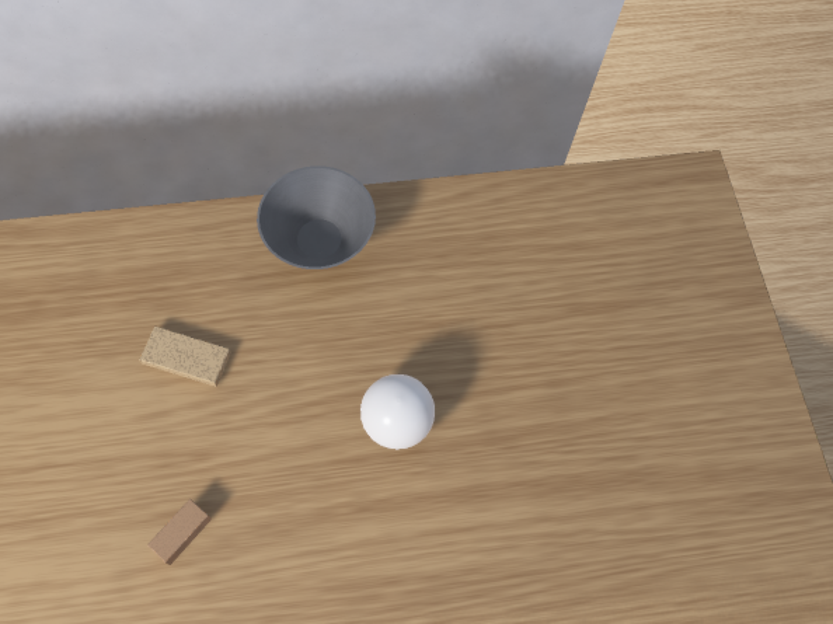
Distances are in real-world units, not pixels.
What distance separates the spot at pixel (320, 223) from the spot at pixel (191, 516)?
31.7cm

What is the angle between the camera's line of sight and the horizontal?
67 deg

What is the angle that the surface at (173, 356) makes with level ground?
0 deg

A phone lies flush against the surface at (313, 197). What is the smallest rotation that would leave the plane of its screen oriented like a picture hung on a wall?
36 deg

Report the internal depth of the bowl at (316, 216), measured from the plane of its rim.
4.7cm

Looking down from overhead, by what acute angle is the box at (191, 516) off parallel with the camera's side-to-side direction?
51 deg

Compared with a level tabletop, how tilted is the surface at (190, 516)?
0 deg

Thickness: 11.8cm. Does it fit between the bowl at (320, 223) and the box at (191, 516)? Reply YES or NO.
YES

